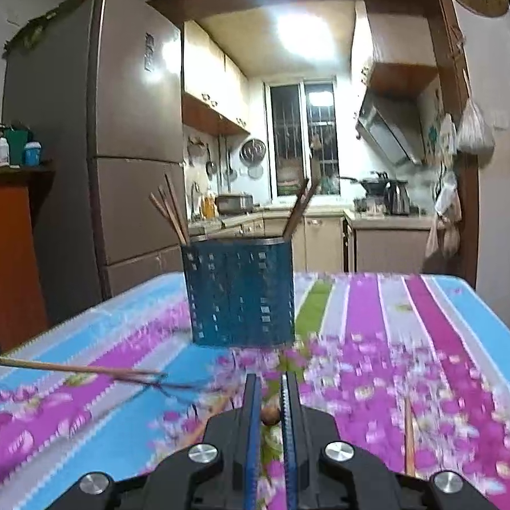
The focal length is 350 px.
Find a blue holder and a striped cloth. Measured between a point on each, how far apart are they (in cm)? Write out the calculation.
Blue holder: at (239, 280), depth: about 43.8 cm
Striped cloth: at (382, 347), depth: about 43.7 cm
Difference across the image: about 20.2 cm
Depth difference = 43.8 - 43.7 = 0.1 cm
Total distance = sqrt(difference across the image^2 + depth difference^2) = sqrt(20.2^2 + 0.1^2) = 20.2 cm
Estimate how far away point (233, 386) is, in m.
0.371
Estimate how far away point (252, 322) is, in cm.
45.3
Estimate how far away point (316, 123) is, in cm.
343.6
